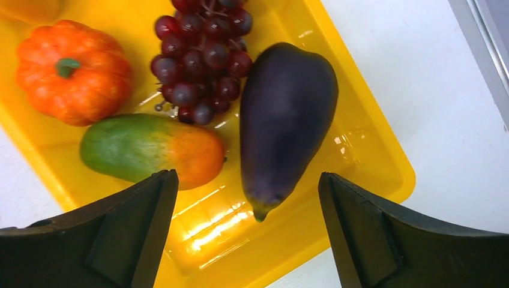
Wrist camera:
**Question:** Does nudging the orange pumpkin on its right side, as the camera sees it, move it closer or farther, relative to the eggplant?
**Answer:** Farther

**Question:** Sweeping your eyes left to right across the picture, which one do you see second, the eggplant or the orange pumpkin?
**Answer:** The eggplant

